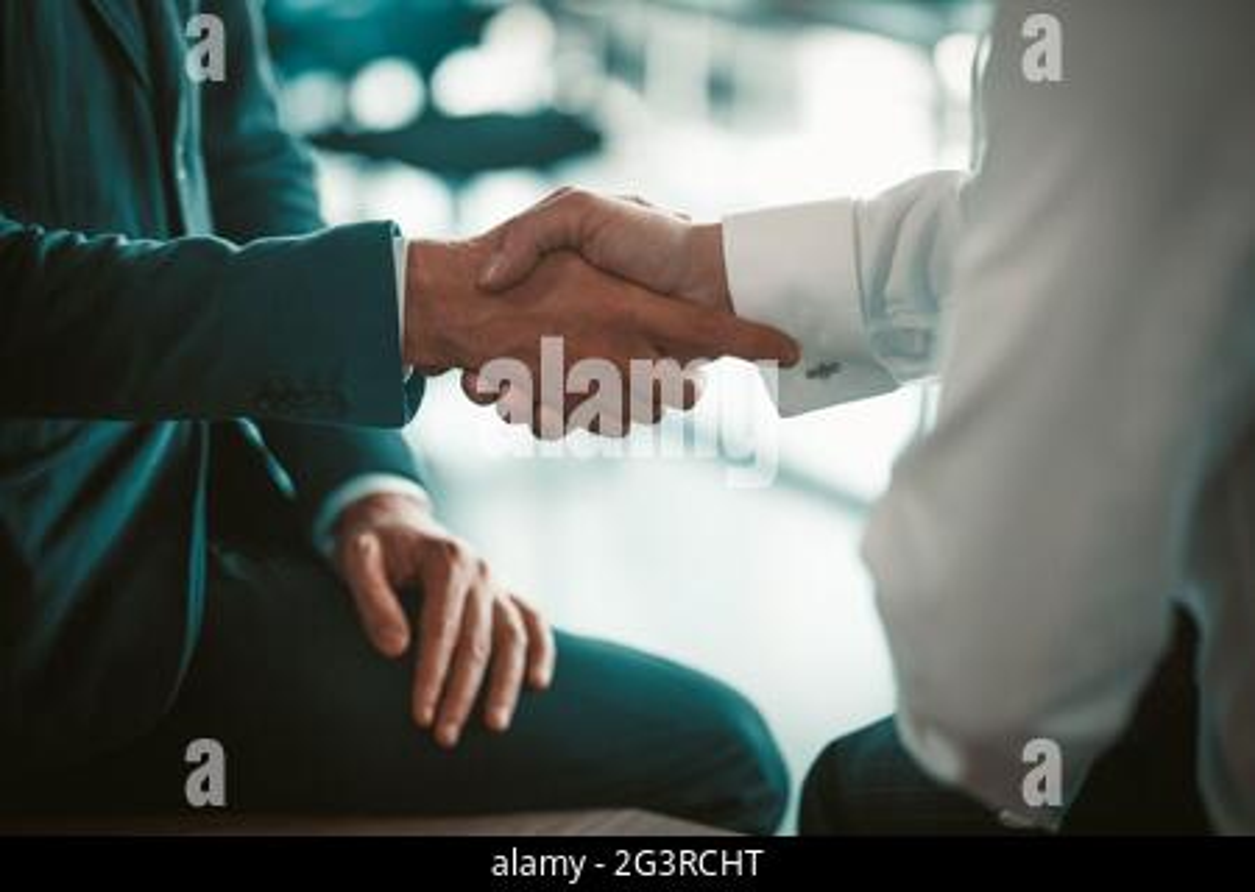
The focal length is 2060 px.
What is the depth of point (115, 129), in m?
1.08
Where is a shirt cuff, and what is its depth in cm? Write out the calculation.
Pixel: (807, 299)
Opposite edges: (773, 210), (843, 400)
Size in the image = √((843 − 773)² + (400 − 210)²) = 202 px
Physical size ≈ 10.5 cm
Distance from the camera = focal length × physical size / size in the image = 2060 × 10.5 / 202 = 107.1 cm
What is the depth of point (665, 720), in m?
1.21
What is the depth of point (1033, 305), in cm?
78.2
